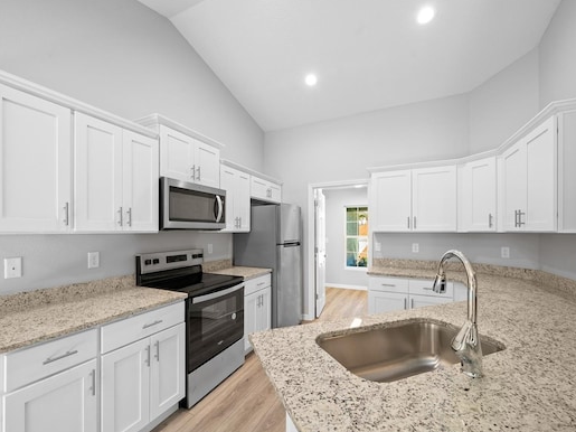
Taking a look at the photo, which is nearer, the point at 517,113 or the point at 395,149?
the point at 517,113

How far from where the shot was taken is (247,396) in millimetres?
2286

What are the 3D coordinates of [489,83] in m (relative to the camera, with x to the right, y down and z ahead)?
(2.34, -1.54, 3.22)

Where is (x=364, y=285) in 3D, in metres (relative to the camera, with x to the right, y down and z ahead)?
(1.75, 1.62, 6.23)

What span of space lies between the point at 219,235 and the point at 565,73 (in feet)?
12.1

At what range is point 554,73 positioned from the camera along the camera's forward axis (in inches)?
98.3

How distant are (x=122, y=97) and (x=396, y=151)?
327 cm

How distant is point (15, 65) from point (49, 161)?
750 mm

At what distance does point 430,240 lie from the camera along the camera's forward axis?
355cm

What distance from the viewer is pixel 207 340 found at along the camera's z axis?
229cm

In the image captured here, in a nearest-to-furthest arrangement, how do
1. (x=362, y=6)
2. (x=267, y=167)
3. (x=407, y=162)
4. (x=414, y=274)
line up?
(x=362, y=6)
(x=414, y=274)
(x=407, y=162)
(x=267, y=167)

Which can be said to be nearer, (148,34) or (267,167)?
(148,34)

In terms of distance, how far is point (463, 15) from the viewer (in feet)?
8.52

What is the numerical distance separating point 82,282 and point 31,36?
1695 mm

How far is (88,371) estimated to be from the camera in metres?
1.46

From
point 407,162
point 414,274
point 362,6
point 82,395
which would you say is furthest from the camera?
point 407,162

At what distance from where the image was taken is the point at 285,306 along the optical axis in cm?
368

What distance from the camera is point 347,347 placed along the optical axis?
1.22m

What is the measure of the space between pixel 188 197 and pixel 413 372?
81.9 inches

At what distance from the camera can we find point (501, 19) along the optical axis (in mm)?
2616

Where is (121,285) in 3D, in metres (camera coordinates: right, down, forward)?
(-1.38, 0.58, 2.21)

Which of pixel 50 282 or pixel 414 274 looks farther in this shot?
pixel 414 274

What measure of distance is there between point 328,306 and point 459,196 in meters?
3.02
